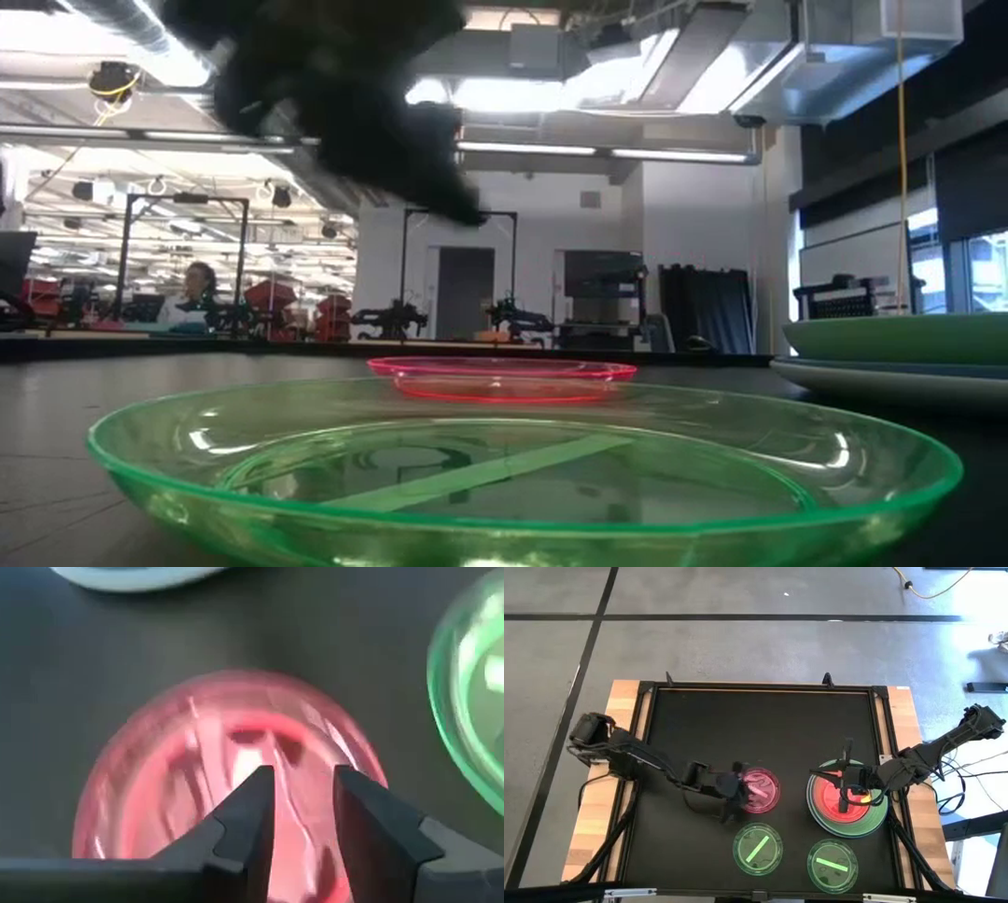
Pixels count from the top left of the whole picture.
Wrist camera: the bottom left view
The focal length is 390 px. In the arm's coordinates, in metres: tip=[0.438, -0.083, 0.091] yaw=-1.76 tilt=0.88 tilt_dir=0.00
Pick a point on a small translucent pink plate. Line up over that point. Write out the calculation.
Small translucent pink plate: pixel (154, 769)
Going straight down, the gripper lands at: (331, 844)
Gap right in the image: about -0.101 m
Gap up in the image: about 0.047 m
Image right, in the arm's axes = (cos(yaw), sin(yaw)) = (cos(-1.76), sin(-1.76)) = (-0.188, -0.982)
Image up, in the arm's axes = (-sin(yaw), cos(yaw)) = (0.982, -0.188)
Move = gap right * image right + gap up * image up = -0.101 * (-0.188, -0.982) + 0.047 * (0.982, -0.188) = (0.065, 0.090) m
Goal = tip + move = (0.438, -0.083) + (0.065, 0.090) = (0.503, 0.007) m
Length of the move = sqrt(0.065^2 + 0.090^2) = 0.111 m
Lined up before moving (within 0.02 m)? 0.111 >= 0.02, so no
